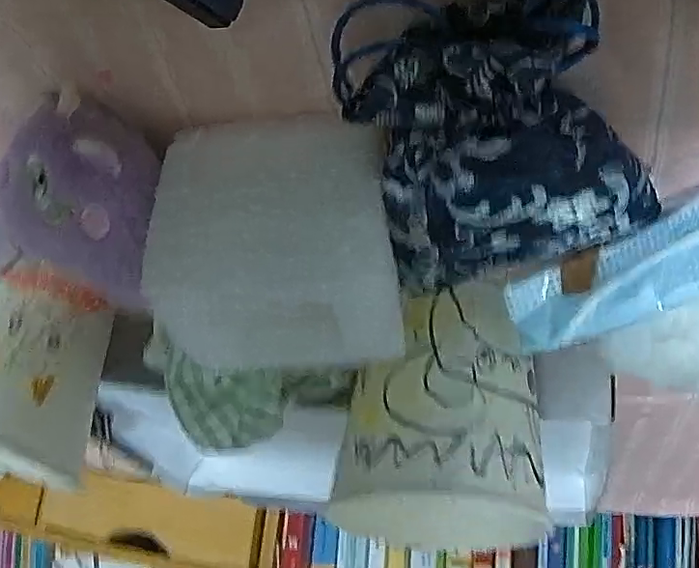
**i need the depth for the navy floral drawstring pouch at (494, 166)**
Approximately 6 inches.

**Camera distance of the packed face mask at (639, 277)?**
Approximately 7 inches.

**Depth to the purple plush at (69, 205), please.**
Approximately 8 inches.

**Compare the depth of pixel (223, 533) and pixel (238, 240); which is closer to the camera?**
Pixel (238, 240).

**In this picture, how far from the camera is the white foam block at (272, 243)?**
Approximately 7 inches.

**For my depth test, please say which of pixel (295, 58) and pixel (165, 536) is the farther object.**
Pixel (165, 536).

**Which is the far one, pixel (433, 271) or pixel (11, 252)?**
Pixel (11, 252).

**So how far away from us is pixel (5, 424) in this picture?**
Approximately 10 inches.

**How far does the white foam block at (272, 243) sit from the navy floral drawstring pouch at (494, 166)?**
Approximately 2 inches.

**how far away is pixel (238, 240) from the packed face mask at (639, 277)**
Approximately 4 inches.

